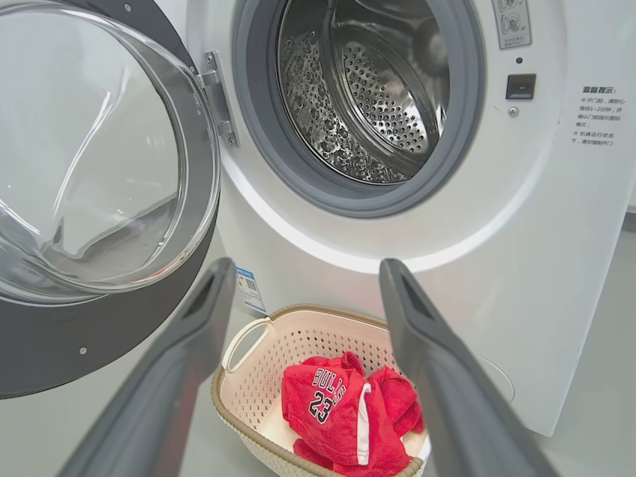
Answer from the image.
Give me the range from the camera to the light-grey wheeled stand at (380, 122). I can't see the light-grey wheeled stand here.
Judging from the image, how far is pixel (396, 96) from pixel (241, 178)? Roughly 34cm
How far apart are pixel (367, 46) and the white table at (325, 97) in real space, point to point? I don't see a white table.
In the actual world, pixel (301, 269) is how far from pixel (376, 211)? Roughly 18cm
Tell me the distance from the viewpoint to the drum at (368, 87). Roughly 72cm
